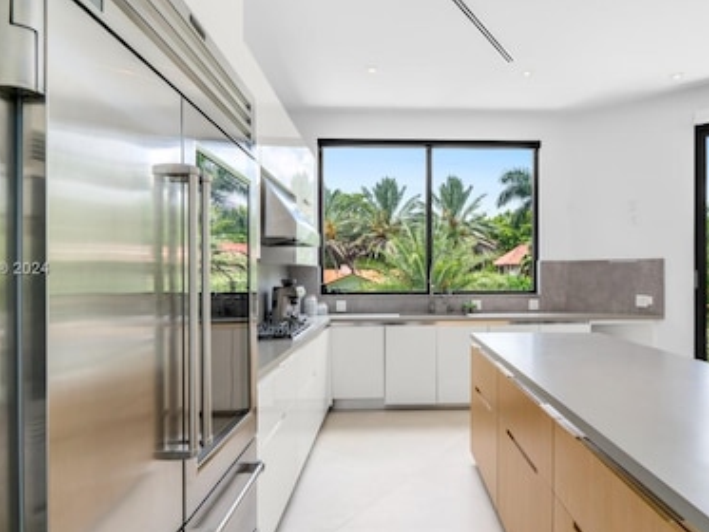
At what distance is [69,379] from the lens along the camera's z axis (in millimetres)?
819

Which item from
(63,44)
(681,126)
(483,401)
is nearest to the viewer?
(63,44)

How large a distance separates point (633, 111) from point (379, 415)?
12.0 feet

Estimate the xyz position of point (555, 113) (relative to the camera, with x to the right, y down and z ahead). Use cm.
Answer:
(205, -154, 482)

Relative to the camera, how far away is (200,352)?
1200 millimetres

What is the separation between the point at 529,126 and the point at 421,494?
12.2 feet

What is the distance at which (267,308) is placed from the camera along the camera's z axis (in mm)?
4387

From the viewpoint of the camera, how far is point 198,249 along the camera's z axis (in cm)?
120

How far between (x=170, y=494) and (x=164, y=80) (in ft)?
2.95

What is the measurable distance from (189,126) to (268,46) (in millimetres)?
2653

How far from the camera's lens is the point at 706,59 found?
3475mm

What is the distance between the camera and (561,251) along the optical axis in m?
4.85

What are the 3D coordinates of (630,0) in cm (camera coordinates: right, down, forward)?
(163, -156, 277)

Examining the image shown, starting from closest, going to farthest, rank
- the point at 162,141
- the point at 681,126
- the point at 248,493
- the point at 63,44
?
the point at 63,44
the point at 162,141
the point at 248,493
the point at 681,126

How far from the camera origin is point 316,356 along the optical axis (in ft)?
12.0

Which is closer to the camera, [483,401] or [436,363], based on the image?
[483,401]

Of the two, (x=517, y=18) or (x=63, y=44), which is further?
(x=517, y=18)

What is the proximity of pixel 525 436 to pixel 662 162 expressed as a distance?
3.61 metres

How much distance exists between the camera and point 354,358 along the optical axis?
4.44 metres

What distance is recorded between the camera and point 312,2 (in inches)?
118

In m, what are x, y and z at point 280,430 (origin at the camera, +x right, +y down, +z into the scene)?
(-0.33, 0.78, 2.42)

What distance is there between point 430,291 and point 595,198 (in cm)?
189

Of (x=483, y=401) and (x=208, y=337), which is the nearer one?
(x=208, y=337)
